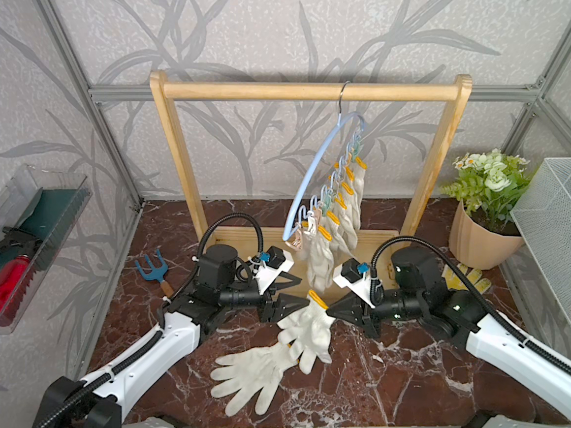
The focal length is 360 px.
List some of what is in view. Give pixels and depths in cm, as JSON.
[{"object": "red spray bottle", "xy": [4, 299], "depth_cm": 57.4}, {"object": "green trowel in tray", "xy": [49, 203], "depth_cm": 78.6}, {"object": "potted white flower plant", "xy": [483, 233], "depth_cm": 90.9}]
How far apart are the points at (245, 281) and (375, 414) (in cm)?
42.9
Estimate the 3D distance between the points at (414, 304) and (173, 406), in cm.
58.7
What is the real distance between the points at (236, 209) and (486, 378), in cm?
85.1
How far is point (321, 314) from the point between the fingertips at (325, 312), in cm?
1.3
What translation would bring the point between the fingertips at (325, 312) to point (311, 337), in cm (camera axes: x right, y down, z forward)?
-2.5, 6.0, 3.6
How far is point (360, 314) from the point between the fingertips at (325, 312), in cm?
7.9
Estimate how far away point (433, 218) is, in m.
1.19
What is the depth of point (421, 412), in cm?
81.0
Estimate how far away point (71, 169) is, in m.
0.93
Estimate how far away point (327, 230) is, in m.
0.73
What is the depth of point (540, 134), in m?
1.00
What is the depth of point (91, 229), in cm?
102.0
